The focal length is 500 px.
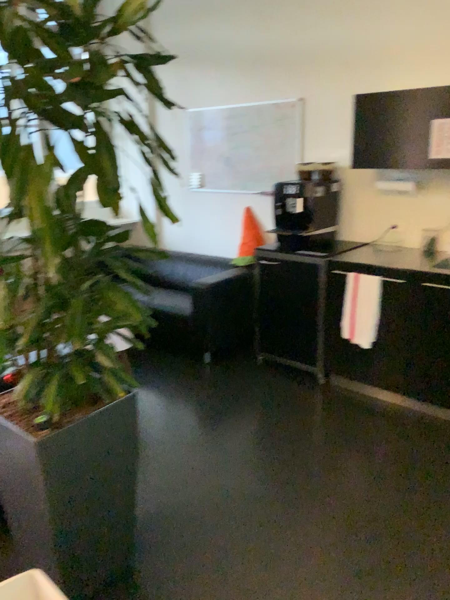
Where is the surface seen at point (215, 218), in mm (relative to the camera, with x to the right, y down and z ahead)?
(-75, -673, 4430)

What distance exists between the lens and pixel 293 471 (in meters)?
2.52

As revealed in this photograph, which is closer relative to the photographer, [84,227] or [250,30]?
[84,227]

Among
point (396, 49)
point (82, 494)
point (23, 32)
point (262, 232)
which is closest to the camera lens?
point (23, 32)

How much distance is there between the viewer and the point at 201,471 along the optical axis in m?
2.53

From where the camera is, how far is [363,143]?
3066 millimetres

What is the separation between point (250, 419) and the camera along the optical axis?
302cm

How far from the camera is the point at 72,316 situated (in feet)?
5.21

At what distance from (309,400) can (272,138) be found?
2.02 metres

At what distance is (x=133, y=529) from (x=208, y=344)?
1798 mm

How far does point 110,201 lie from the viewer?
4.63ft

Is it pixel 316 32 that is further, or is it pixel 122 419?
pixel 316 32

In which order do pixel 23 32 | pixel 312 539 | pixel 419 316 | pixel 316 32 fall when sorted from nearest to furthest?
pixel 23 32 → pixel 312 539 → pixel 419 316 → pixel 316 32

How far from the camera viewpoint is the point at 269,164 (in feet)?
12.9

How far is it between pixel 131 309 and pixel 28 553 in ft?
3.09

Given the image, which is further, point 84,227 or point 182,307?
point 182,307

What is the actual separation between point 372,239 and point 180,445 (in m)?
1.96

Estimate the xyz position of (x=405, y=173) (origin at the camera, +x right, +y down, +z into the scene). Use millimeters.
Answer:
(1189, -786, 3254)

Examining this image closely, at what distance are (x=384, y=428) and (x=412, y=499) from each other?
0.60 metres

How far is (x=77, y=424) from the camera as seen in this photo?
1.61 m

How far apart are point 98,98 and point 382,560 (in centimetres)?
196

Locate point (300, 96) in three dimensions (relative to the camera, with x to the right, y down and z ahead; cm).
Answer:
(56, -145, 365)

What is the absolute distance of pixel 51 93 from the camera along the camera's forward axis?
1.38 m
